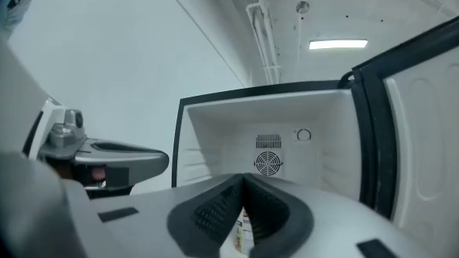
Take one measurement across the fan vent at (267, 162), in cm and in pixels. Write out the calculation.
Physical size ≈ 8.7 cm
Edges: (259, 154), (277, 172)
Size in the image = √((277 - 259)² + (172 - 154)²) = 25 px
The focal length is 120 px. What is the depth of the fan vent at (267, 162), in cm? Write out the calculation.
Depth = focal length · physical size / size in the image = 120 · 8.7 / 25 = 41.8 cm
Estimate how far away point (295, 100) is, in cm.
23.9
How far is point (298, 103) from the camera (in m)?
0.25
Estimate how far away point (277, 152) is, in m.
0.39
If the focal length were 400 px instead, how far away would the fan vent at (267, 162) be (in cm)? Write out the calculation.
Depth = focal length · physical size / size in the image = 400 · 8.7 / 25 = 139.2 cm
